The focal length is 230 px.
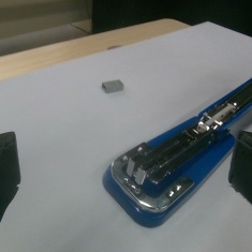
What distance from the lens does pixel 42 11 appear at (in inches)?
54.21

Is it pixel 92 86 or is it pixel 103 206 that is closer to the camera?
pixel 103 206

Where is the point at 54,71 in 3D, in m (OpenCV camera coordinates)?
(-0.095, -0.072, 0.298)

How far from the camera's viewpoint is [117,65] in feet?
1.087

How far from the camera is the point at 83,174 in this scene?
189 millimetres

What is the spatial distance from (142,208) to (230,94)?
15.7 centimetres

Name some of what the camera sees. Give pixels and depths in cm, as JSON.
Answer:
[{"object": "stapler", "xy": [183, 153], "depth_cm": 18.7}]

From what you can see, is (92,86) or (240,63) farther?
(240,63)

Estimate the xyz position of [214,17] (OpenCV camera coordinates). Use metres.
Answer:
(0.276, -0.344, 0.771)

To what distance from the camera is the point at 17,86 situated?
0.262 metres

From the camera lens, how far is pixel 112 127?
0.774 feet

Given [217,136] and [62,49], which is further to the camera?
[62,49]

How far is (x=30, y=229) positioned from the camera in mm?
150

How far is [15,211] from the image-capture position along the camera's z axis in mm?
156

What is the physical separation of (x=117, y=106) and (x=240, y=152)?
7.19 inches

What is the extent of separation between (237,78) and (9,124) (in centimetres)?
31.2

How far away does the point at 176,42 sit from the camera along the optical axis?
42.1cm

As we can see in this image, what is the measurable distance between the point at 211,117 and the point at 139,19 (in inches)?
37.53
